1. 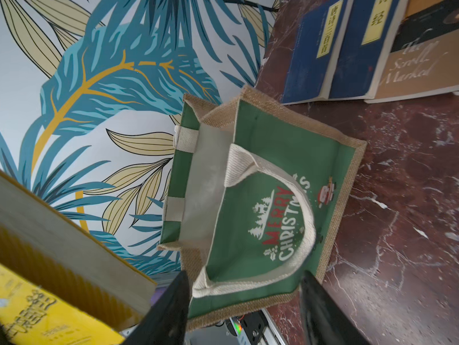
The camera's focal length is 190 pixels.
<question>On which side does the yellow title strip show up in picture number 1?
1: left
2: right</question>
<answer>2</answer>
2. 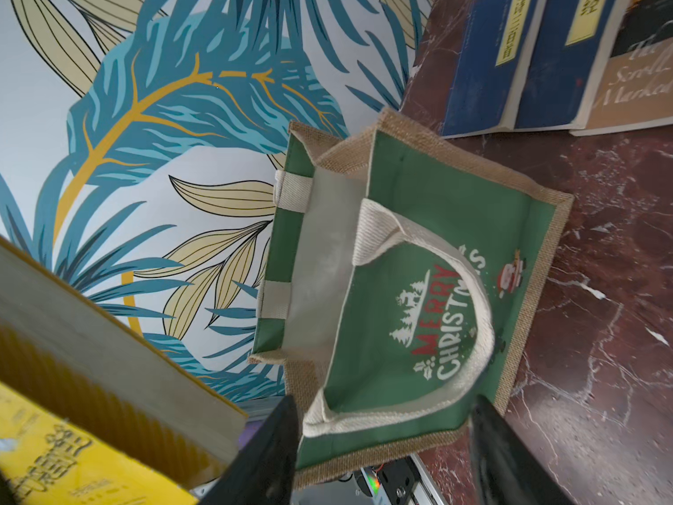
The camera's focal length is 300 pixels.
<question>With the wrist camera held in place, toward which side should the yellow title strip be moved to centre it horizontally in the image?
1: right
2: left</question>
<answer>2</answer>
